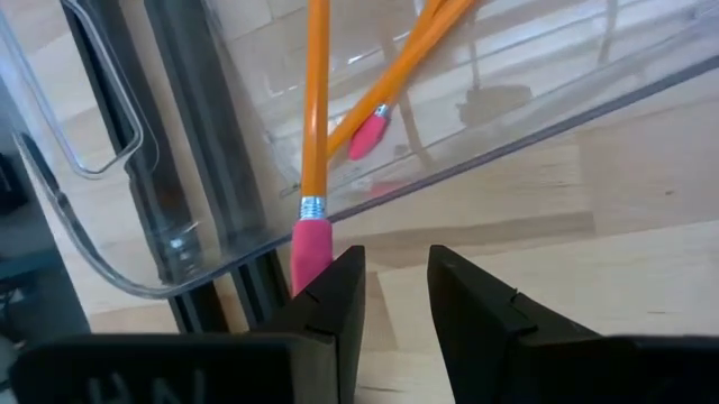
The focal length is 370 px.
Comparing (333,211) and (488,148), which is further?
(333,211)

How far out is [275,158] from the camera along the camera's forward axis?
20.7 cm

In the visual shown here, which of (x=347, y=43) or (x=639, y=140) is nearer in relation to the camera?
(x=639, y=140)

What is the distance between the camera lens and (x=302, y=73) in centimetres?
19.1

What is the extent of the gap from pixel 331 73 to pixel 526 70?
0.09 m

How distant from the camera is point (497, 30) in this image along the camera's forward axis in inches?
6.21

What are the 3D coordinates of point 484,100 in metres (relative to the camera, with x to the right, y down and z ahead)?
(0.056, -0.048, 0.165)

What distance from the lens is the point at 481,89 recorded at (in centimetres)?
16.5

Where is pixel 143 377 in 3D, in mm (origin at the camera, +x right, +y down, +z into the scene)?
(-22, 17, 35)

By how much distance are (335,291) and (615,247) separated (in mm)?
145

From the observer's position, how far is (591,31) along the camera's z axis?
0.481 feet

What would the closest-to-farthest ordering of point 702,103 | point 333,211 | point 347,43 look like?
point 702,103 < point 347,43 < point 333,211

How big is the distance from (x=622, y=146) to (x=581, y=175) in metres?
0.02

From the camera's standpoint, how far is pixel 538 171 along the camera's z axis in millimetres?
164

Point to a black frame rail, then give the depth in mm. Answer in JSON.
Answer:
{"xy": [192, 146], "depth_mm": 198}

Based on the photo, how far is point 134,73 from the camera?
21.6cm

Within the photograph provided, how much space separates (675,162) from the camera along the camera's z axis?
0.15 m

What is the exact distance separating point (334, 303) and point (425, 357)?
152 millimetres
